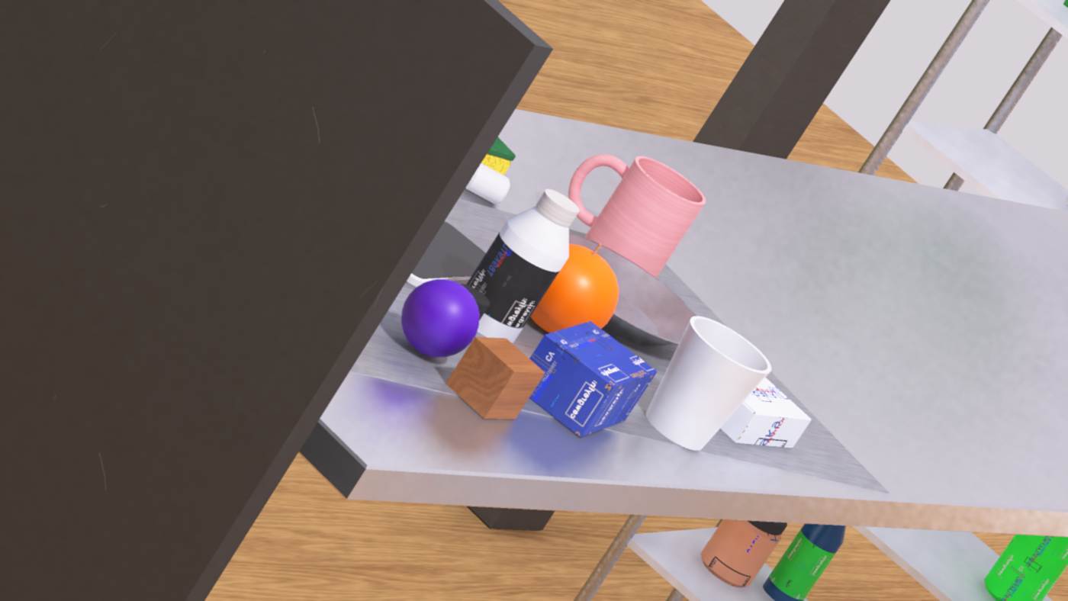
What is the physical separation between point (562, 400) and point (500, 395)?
0.319 feet

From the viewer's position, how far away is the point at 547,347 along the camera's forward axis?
3.120 m

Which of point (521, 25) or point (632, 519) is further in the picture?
point (632, 519)

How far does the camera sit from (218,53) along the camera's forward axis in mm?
2782

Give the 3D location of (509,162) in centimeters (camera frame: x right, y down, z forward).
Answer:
(-2.1, -11.5, 354.9)

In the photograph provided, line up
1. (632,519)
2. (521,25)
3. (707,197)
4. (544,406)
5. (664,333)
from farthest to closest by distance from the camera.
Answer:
(632,519) > (707,197) > (664,333) > (544,406) > (521,25)

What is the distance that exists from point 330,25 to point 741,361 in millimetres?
641

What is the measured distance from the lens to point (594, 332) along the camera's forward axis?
10.452ft

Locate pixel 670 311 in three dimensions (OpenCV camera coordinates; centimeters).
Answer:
(11.1, 0.9, 345.8)

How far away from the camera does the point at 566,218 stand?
3.179m

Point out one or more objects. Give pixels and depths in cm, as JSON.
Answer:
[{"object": "mug", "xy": [640, 210], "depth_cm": 348.1}, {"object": "plug", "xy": [489, 184], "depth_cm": 348.3}]

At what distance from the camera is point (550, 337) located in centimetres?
311.9

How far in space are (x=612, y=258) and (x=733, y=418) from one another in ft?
0.749

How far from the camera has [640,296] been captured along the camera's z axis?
3.466 metres

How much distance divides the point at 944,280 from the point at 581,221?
668mm

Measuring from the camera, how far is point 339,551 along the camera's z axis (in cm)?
507.3

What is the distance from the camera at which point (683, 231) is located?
3.502m

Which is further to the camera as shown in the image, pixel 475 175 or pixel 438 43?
pixel 475 175
